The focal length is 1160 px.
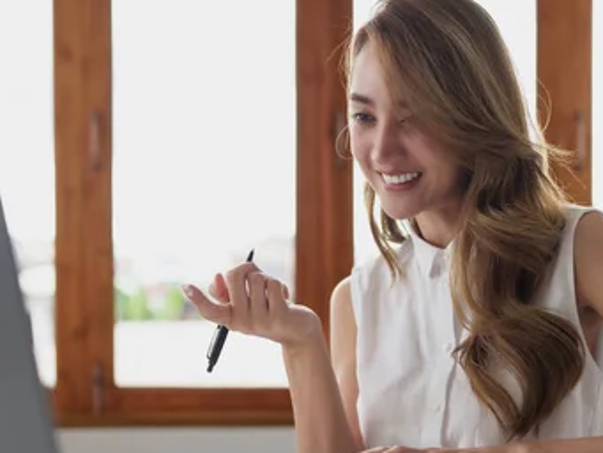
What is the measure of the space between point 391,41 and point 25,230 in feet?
8.27

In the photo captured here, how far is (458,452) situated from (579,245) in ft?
1.66

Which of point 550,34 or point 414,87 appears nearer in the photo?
point 414,87

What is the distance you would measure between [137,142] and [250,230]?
0.49 m

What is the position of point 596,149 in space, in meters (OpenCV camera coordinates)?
(1.02, -0.27, 3.97)

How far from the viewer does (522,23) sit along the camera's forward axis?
13.1ft

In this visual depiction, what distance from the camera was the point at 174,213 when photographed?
4000 mm

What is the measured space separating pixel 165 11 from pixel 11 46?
0.54 m

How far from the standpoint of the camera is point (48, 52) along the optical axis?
4017mm

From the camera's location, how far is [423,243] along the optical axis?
186 centimetres

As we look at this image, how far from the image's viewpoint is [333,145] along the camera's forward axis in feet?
12.9

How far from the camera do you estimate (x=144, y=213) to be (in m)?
3.99

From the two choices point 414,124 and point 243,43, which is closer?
point 414,124

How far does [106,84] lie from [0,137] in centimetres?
41

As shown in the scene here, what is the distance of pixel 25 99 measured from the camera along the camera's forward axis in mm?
4025

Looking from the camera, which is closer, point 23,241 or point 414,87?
point 414,87

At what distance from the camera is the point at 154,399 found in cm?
395

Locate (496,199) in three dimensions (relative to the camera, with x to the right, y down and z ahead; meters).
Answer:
(0.29, -0.04, 1.74)

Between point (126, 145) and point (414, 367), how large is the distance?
239 cm

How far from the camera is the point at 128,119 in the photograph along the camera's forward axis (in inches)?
158

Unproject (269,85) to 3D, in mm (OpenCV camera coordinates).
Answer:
(-109, -483, 4015)
